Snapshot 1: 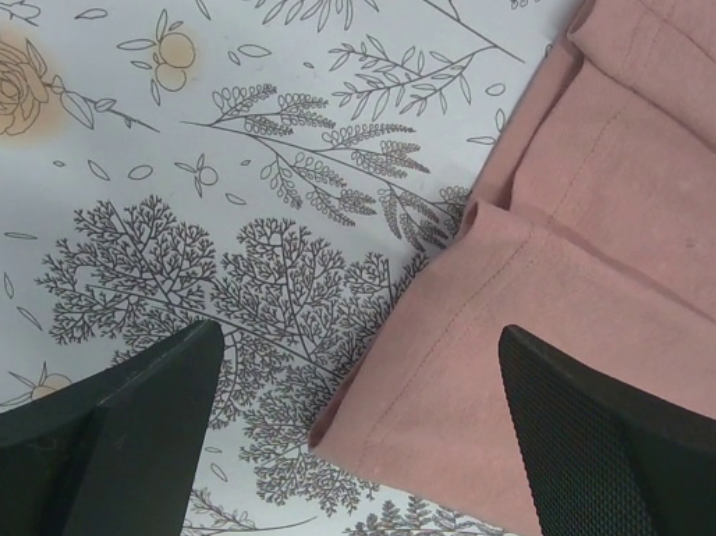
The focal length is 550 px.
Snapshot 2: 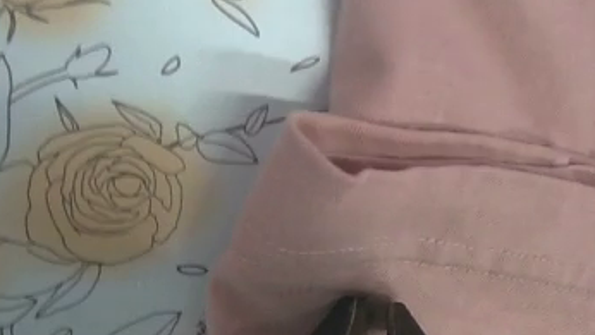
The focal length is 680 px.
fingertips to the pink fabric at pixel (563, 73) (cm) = 6.9
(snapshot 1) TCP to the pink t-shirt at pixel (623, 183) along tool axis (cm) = 6.0
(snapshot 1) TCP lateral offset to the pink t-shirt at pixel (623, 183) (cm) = 9.0 right
